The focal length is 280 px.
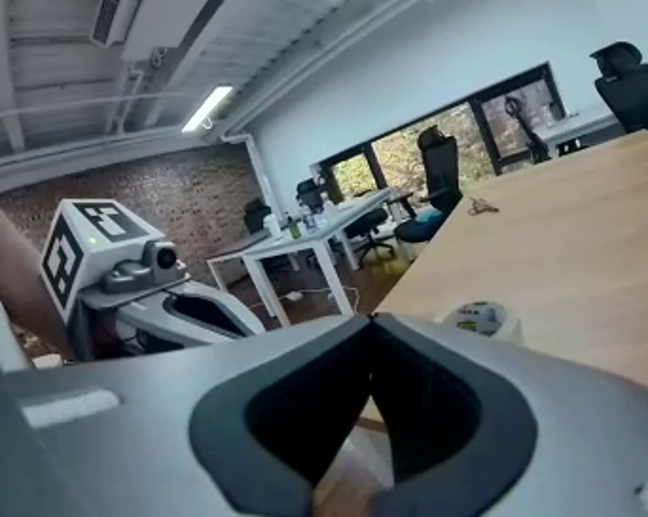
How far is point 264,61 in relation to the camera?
3498 millimetres

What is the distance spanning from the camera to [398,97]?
9.880 feet

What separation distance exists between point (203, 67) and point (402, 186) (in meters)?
3.071

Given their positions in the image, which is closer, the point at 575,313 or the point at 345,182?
the point at 575,313

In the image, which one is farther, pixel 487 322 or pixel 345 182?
pixel 345 182

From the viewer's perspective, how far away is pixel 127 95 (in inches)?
106.84

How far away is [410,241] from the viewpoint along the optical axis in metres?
2.084

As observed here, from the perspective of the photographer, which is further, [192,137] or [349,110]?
[192,137]

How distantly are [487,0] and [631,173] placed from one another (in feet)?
9.425

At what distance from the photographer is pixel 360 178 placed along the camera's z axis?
4.077 metres

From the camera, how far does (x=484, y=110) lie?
260.0cm

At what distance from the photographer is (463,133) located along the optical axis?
9.421ft

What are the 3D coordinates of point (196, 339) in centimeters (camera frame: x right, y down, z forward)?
(-7.8, 5.2, 18.0)

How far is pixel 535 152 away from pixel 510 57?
3.900 feet

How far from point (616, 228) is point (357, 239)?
130.32 inches

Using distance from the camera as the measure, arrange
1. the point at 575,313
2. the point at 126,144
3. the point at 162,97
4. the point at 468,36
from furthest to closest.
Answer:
the point at 126,144 > the point at 162,97 > the point at 468,36 > the point at 575,313

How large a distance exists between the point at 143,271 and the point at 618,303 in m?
0.497

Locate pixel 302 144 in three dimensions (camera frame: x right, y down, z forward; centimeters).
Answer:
(-38.3, -176.1, 429.4)

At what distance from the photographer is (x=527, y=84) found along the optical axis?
212.0cm

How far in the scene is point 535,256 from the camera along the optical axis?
1.465 feet

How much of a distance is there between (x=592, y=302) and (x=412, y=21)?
3507mm

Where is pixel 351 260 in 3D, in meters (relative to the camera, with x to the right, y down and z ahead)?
(0.310, 0.027, 3.329)

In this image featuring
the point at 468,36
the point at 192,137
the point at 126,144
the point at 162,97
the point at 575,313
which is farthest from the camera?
the point at 192,137
